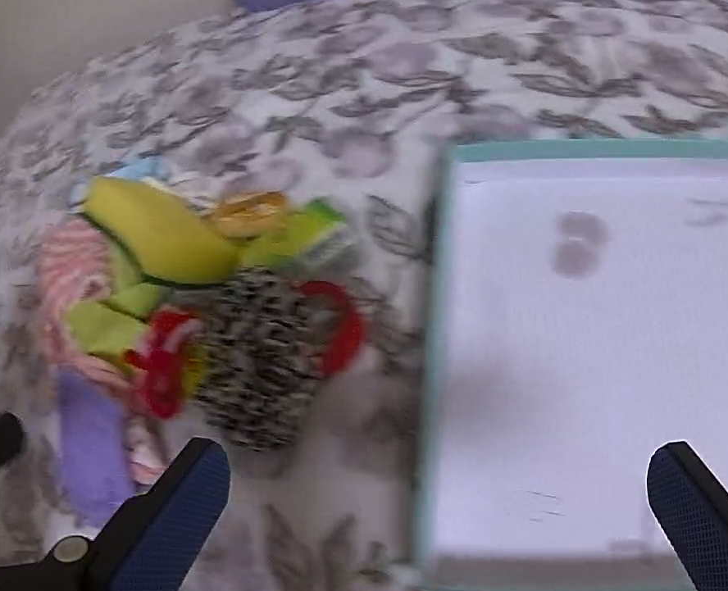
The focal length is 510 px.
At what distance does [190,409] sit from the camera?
0.281m

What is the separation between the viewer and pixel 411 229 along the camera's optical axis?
29.7 centimetres

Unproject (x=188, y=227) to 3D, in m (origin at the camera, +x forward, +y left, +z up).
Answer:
(0.284, 0.105, 0.040)

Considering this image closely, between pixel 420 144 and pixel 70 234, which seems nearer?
pixel 420 144

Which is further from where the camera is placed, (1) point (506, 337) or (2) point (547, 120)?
(2) point (547, 120)

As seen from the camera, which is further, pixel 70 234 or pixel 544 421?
pixel 70 234

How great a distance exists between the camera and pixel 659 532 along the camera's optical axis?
17.4cm

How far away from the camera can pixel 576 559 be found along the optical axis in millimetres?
181

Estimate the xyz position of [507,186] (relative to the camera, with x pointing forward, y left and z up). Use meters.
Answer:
(0.287, -0.084, 0.065)

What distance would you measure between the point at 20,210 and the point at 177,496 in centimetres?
56.7

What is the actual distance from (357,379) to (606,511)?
5.45 inches

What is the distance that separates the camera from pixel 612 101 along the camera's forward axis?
0.989 feet

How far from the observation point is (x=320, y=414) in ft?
0.838

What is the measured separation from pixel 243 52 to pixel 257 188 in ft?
0.738

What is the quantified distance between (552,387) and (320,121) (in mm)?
265

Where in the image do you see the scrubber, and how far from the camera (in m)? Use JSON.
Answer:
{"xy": [260, 352], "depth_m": 0.231}

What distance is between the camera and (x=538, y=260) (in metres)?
0.258

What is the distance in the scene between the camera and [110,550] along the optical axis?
2.74 inches
